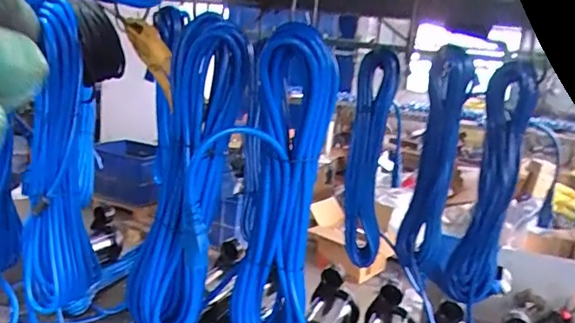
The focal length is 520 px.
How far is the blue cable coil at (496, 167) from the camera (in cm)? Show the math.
Opposite edges: (519, 61), (463, 302)
True span: about 36.8 cm
Span in the image = sqrt((519 - 463)^2 + (302 - 61)^2) = 247 px
Depth = focal length * true span / span in the image = 520 * 36.8 / 247 = 77.5 cm
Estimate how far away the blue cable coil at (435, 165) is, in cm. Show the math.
Opposite edges: (461, 47), (415, 282)
True span: about 37.3 cm
Span in the image = sqrt((461 - 415)^2 + (282 - 47)^2) = 239 px
Depth = focal length * true span / span in the image = 520 * 37.3 / 239 = 81.2 cm
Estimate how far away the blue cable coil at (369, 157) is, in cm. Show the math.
Opposite edges: (382, 47), (355, 265)
True span: about 35.2 cm
Span in the image = sqrt((382 - 355)^2 + (265 - 47)^2) = 220 px
Depth = focal length * true span / span in the image = 520 * 35.2 / 220 = 83.2 cm
